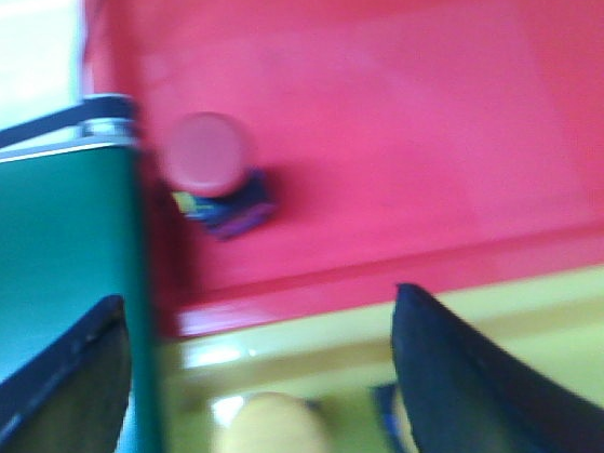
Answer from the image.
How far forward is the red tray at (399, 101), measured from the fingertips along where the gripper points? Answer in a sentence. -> Measured along the approach axis, the fingertips are short of the red tray at (399, 101) by 21.0 cm.
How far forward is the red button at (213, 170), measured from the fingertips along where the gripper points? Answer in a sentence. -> Measured along the approach axis, the fingertips are short of the red button at (213, 170) by 10.9 cm.
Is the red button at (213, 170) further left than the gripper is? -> Yes
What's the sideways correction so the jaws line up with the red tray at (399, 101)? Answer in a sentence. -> I need to move sideways to line up with the red tray at (399, 101), and the move is 7.9 cm right.
